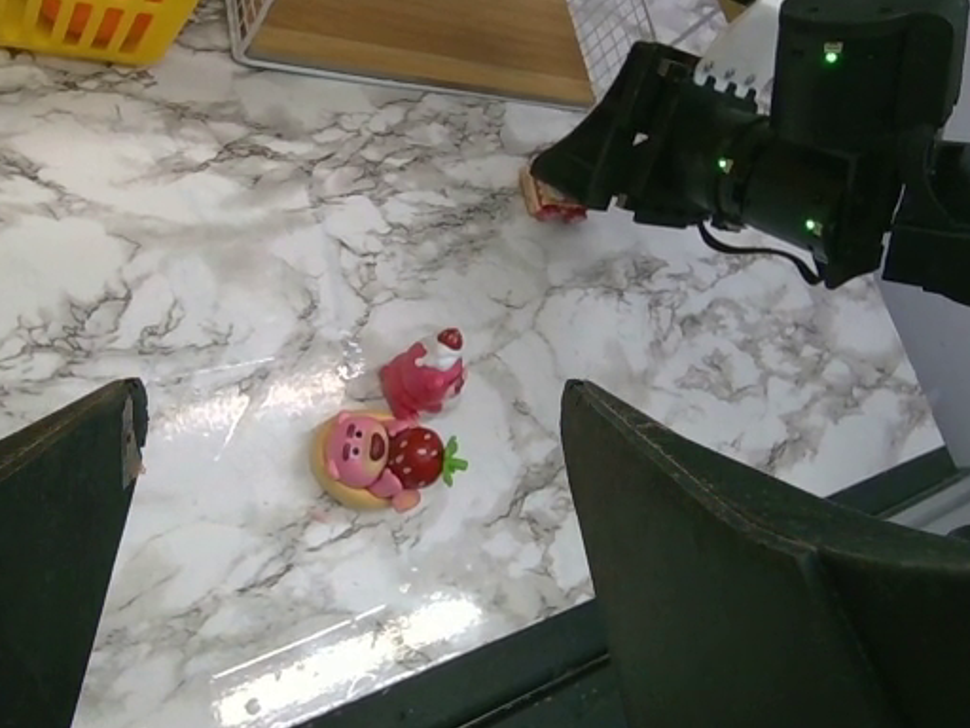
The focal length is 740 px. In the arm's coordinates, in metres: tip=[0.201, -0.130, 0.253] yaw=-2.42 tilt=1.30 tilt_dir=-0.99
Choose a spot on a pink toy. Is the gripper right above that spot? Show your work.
Pink toy: at (421, 380)
Going straight down, the gripper lands at: (136, 521)
Offset right in the picture ≈ 0.131 m
Offset up in the picture ≈ 0.074 m
Picture right, in the arm's axes = (cos(yaw), sin(yaw)) = (cos(-2.42), sin(-2.42)) = (-0.751, -0.661)
Picture up, in the arm's axes = (-sin(yaw), cos(yaw)) = (0.661, -0.751)
Move = offset right × picture right + offset up × picture up = 0.131 × (-0.751, -0.661) + 0.074 × (0.661, -0.751) = (-0.049, -0.142) m
Goal = tip + move = (0.201, -0.130) + (-0.049, -0.142) = (0.152, -0.272) m
Distance to move = √((-0.049)² + (-0.142)²) = 0.150 m
Lined up (within 0.02 m)? 0.150 ≥ 0.02, so no
